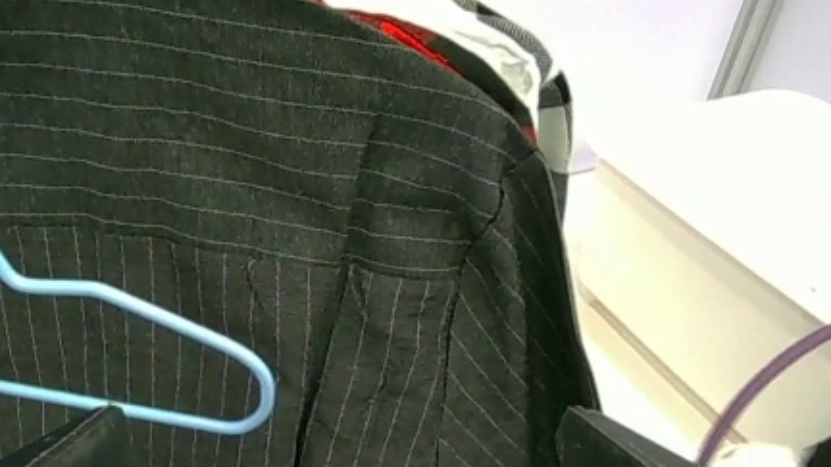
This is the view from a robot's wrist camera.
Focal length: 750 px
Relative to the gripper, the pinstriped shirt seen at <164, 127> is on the left.
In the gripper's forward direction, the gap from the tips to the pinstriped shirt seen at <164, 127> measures 14 centimetres.
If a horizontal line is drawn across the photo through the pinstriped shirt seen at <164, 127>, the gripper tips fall below it.
